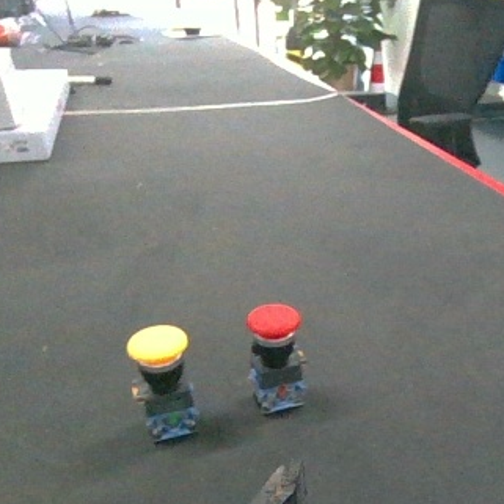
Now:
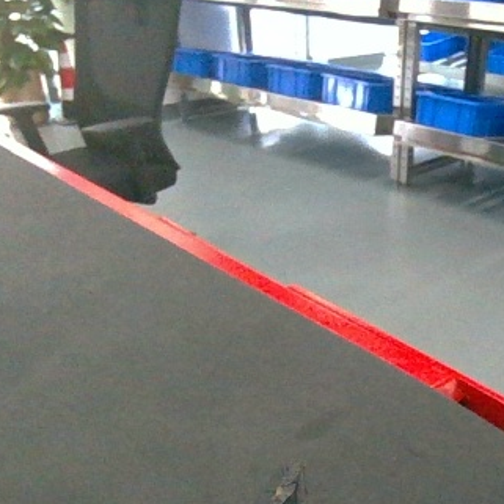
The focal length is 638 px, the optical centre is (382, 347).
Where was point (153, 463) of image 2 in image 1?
out of view
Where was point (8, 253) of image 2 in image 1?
[417, 211]
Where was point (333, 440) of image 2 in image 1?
out of view
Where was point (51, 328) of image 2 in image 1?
[468, 274]
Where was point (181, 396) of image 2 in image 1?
out of view
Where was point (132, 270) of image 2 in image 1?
out of view
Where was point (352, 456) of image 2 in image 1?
out of view
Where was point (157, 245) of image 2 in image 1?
out of view
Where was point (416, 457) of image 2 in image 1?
out of view
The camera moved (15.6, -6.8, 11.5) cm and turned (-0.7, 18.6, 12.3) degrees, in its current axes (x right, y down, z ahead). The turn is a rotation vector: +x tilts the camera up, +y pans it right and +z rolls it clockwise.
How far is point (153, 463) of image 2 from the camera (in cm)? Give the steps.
Same point in image 1: out of view, so can't triangulate
Estimated depth: about 44.3 cm
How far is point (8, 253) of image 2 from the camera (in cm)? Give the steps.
Same point in image 1: (417, 211)
Lens distortion: small
With the camera's turn undone = (417, 211) rotated by (0.7, -18.6, -12.3) degrees = (174, 215)
Parallax in x = 174 - 8 = 166 px
Pixels from centre = 174 - 382 = -208 px
Depth = (focal length * move right - pixels from centre * move ahead) / parallax = (638 * 15.6 - (-208) * 11.5) / 166 = (9952.8 - (-2392)) / 166 = 12344.8 / 166 = 74.4 cm
